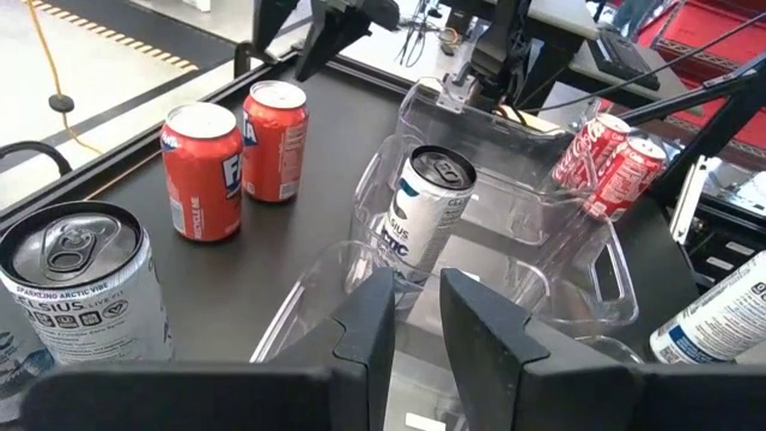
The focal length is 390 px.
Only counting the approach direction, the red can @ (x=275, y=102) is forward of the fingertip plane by 30.0 cm.
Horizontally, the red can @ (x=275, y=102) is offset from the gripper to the left.
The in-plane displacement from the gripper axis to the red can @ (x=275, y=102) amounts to 12.0 cm left and 3.4 cm up.
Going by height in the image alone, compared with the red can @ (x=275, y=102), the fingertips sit lower.
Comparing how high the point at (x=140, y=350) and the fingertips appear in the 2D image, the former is lower.
